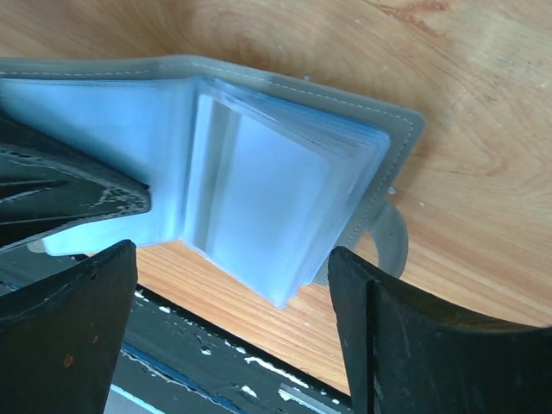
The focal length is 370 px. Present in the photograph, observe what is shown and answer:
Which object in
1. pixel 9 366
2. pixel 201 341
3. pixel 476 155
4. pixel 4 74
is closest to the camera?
pixel 9 366

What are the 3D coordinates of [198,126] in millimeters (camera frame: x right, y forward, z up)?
(-30, 139, 31)

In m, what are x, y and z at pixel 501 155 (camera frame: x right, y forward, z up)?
(0.089, 0.152, 0.020)

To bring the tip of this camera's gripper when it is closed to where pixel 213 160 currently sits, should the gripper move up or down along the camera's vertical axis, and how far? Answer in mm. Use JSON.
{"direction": "up", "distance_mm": 36}

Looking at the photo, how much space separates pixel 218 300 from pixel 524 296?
160 mm

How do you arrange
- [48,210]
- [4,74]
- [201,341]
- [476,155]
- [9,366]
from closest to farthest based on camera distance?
[9,366]
[4,74]
[48,210]
[476,155]
[201,341]

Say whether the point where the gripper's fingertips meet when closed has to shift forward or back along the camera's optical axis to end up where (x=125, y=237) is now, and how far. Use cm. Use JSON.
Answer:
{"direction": "forward", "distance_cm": 1.9}

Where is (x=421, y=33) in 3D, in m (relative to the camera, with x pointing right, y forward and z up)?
(0.053, 0.139, 0.064)

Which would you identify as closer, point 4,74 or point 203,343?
point 4,74

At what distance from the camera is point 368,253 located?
0.611 feet

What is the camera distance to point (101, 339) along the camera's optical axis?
0.11 metres

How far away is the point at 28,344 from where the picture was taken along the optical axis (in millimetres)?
72

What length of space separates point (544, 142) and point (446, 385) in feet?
0.41

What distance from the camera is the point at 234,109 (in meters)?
0.13

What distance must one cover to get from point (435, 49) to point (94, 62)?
0.12 metres

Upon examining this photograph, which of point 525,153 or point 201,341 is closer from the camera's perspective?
point 525,153

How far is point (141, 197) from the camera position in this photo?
0.14 m

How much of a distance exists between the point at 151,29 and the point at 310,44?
0.235 ft

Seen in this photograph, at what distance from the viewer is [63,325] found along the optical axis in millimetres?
86

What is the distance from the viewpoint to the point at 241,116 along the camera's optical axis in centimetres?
13.0

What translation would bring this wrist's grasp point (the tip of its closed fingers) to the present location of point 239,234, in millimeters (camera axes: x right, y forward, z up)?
(2, 13, 5)

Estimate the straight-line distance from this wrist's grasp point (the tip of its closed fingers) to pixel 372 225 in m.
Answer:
0.07

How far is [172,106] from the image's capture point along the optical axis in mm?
128

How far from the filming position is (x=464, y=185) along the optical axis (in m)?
0.16

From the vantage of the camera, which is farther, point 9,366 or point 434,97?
point 434,97

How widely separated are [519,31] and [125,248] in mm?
158
